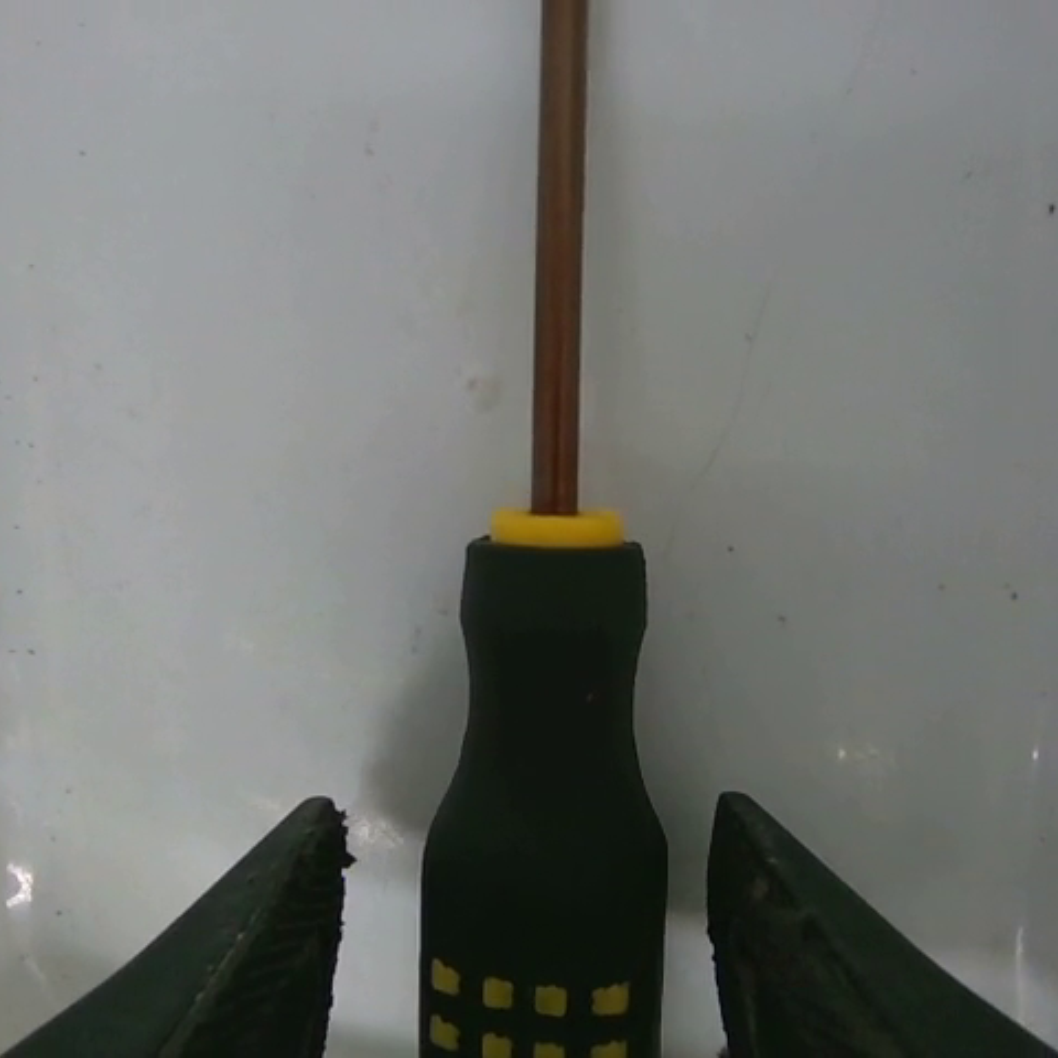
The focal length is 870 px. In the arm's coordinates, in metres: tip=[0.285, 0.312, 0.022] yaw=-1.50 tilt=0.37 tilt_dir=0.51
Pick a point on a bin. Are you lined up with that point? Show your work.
Bin: pixel (128, 441)
Spot straight below the gripper: (527, 845)
Gap right in the picture ~ -0.051 m
Gap up in the picture ~ 0.044 m
Picture right, in the arm's axes = (cos(yaw), sin(yaw)) = (cos(-1.50), sin(-1.50)) = (0.071, -0.997)
Picture up, in the arm's axes = (-sin(yaw), cos(yaw)) = (0.997, 0.071)
Move = gap right * picture right + gap up * picture up = -0.051 * (0.071, -0.997) + 0.044 * (0.997, 0.071) = (0.040, 0.054) m
Target = tip + move = (0.285, 0.312) + (0.040, 0.054) = (0.325, 0.366) m
Length of the move = sqrt(0.040**2 + 0.054**2) = 0.067 m
Lined up (within 0.02 m)? 0.067 >= 0.02, so no
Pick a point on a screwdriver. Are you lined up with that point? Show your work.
Screwdriver: pixel (545, 730)
Spot straight below the gripper: (527, 845)
Gap right in the picture ~ 0.003 m
Gap up in the picture ~ 0.017 m
Picture right, in the arm's axes = (cos(yaw), sin(yaw)) = (cos(-1.50), sin(-1.50)) = (0.071, -0.997)
Picture up, in the arm's axes = (-sin(yaw), cos(yaw)) = (0.997, 0.071)
Move = gap right * picture right + gap up * picture up = 0.003 * (0.071, -0.997) + 0.017 * (0.997, 0.071) = (0.017, -0.002) m
Target = tip + move = (0.285, 0.312) + (0.017, -0.002) = (0.302, 0.310) m
Length of the move = sqrt(0.017**2 + (-0.002)**2) = 0.017 m
Lined up (within 0.02 m)? 0.017 < 0.02, so yes
